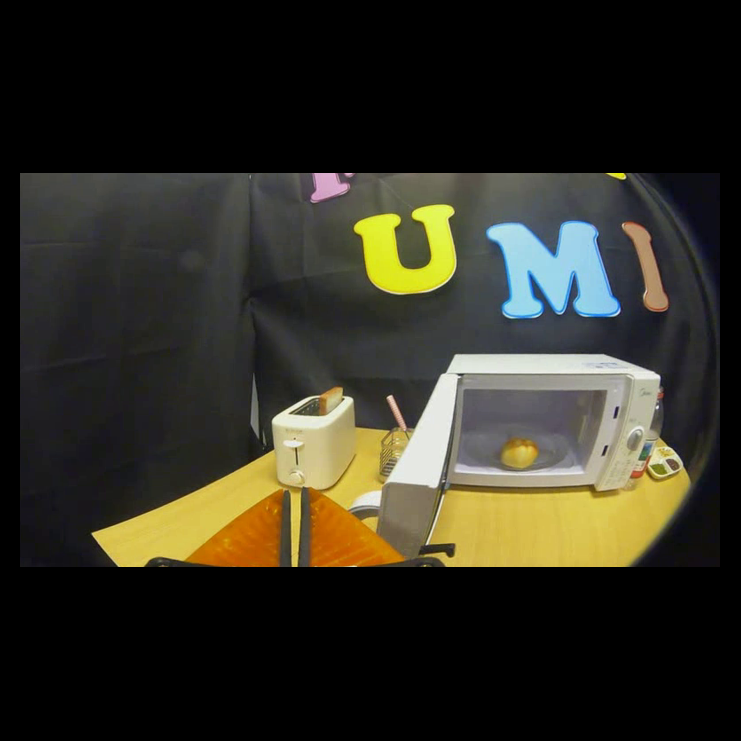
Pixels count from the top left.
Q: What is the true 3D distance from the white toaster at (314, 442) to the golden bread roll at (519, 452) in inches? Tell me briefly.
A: Roughly 14.6 inches.
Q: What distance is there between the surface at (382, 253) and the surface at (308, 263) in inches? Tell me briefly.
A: Somewhere around 10.2 inches.
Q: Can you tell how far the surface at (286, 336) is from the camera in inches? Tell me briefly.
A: The surface at (286, 336) sits about 37.6 inches away.
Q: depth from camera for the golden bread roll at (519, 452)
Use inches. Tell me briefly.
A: Close to 18.0 inches.
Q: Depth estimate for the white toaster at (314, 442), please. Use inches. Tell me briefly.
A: Somewhere near 18.6 inches.
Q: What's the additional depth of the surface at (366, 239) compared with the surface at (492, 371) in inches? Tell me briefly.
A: My estimate is 15.9 inches.
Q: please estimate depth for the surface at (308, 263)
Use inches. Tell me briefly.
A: 35.5 inches or so.
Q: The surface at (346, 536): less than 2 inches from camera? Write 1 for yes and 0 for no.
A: 0
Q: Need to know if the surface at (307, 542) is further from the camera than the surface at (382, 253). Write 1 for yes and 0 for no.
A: 0
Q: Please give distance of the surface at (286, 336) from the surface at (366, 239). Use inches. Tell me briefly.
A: 18.1 inches
